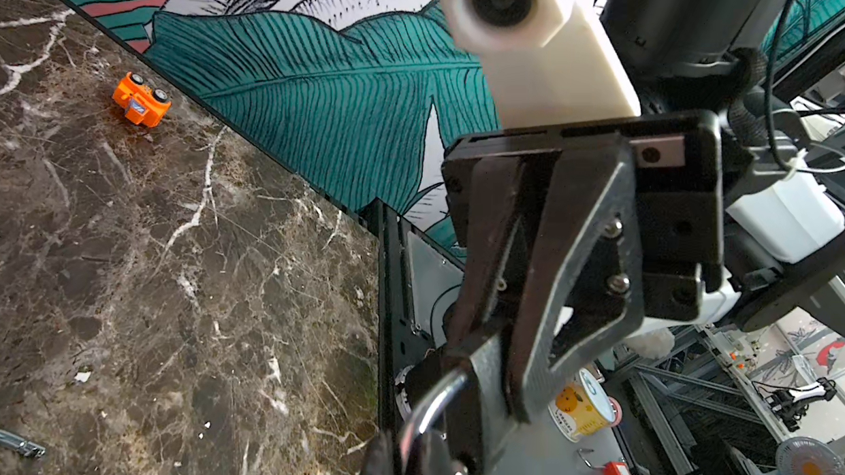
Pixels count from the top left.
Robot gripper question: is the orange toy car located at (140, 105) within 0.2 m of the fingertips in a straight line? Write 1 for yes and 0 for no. 0
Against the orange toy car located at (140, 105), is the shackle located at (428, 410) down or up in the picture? down
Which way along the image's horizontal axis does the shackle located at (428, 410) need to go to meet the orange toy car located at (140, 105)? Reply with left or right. left
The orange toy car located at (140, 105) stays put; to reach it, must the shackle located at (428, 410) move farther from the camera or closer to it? farther
